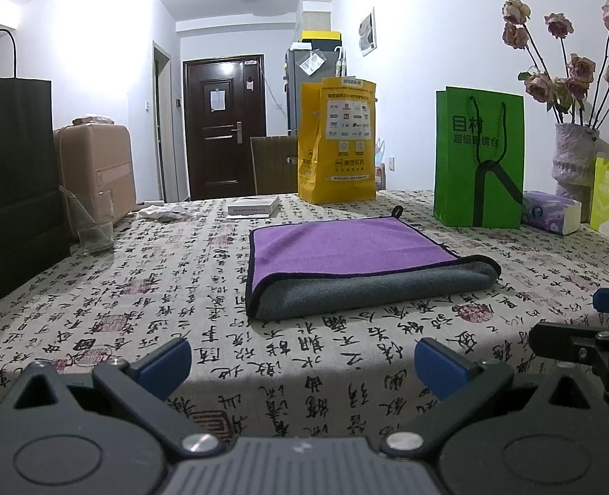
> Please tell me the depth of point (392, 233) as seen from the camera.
Roughly 22.7 in.
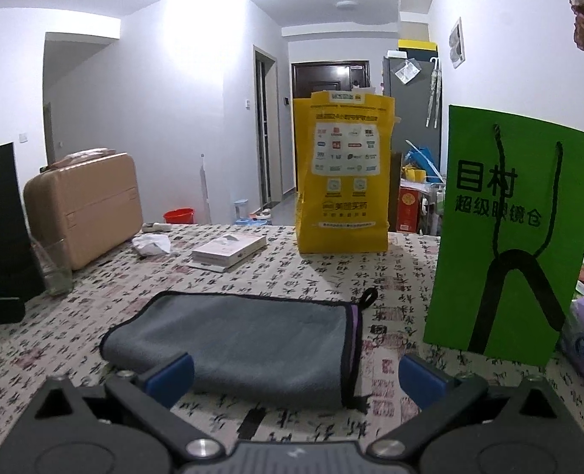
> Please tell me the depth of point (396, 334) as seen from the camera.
Roughly 14.1 in.
